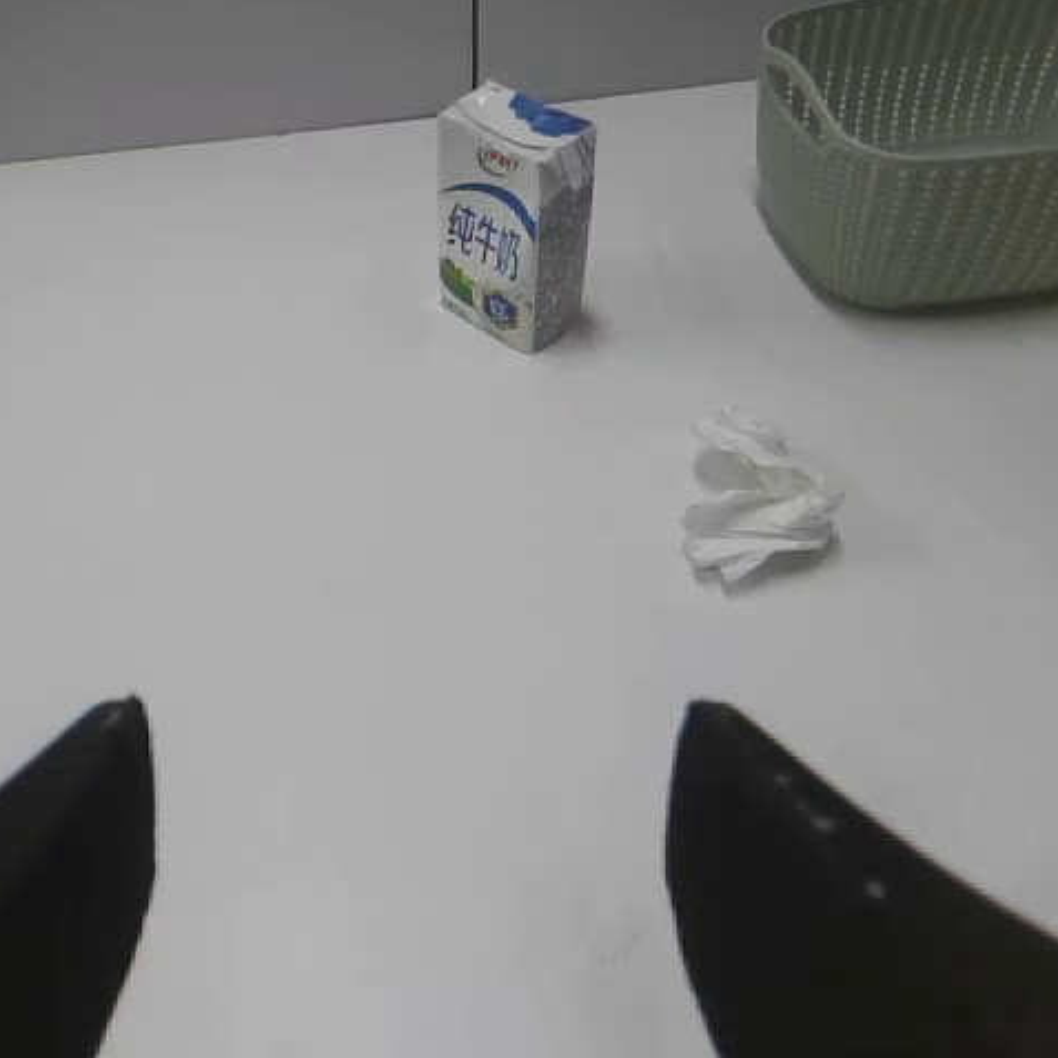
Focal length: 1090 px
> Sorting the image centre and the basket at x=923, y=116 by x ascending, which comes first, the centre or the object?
the centre
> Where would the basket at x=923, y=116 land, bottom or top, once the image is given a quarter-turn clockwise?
bottom
